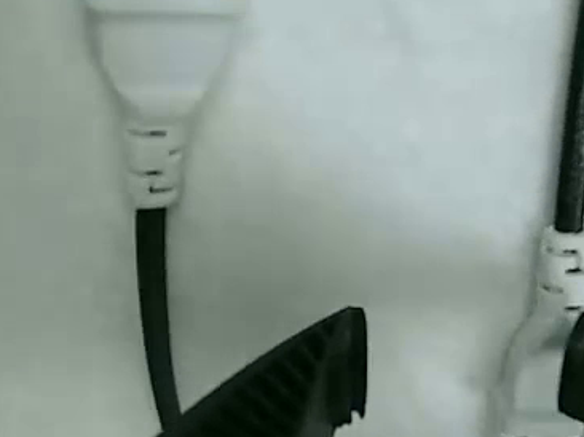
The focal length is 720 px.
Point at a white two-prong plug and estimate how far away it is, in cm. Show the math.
Location: (163, 19)
Opposite edges: (92, 41), (240, 19)
Span in pixels = √((240 - 92)² + (41 - 19)²) = 150 px
Actual span ≈ 2.2 cm
Depth = focal length × actual span / span in pixels = 720 × 2.2 / 150 = 10.6 cm
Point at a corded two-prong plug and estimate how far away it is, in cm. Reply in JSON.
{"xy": [524, 396], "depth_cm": 14.1}
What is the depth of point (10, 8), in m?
0.122
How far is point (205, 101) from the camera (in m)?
0.127
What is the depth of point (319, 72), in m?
0.124
